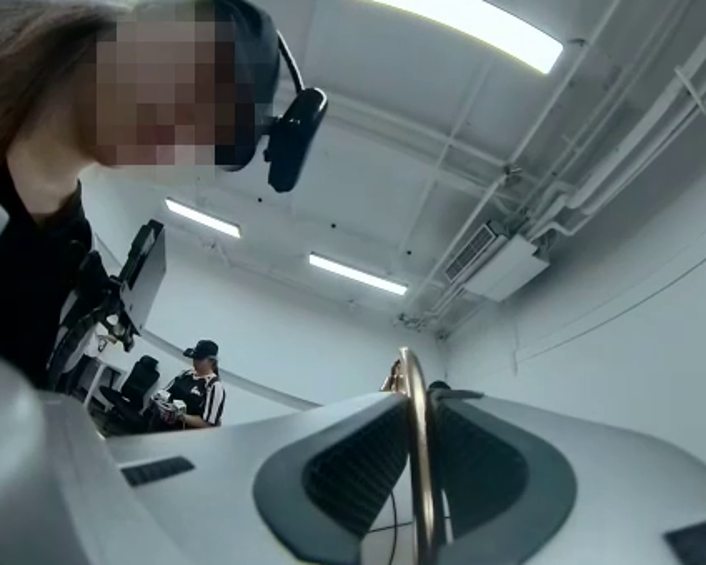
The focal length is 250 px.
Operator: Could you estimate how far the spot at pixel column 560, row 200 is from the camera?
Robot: Looks like 1.34m.
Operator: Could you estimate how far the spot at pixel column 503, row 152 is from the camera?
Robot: Looks like 1.79m.
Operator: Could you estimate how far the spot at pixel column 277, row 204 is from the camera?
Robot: Looks like 3.20m.
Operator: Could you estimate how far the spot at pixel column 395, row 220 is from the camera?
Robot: Looks like 2.81m.
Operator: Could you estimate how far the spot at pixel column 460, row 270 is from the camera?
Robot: Looks like 2.37m.
